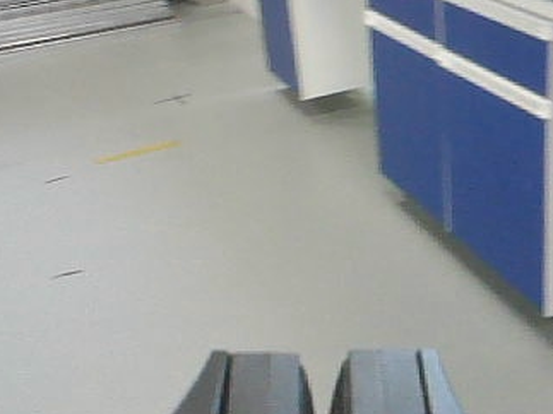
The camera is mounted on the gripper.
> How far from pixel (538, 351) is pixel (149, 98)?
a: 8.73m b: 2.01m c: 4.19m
b
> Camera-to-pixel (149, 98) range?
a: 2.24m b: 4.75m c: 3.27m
c
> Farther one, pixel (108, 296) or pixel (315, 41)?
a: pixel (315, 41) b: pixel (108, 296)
a
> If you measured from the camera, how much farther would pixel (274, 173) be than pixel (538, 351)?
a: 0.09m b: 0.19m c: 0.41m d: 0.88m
d
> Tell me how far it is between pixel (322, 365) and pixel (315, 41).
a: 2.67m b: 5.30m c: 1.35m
c
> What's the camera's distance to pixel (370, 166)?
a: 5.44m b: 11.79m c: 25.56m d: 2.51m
d
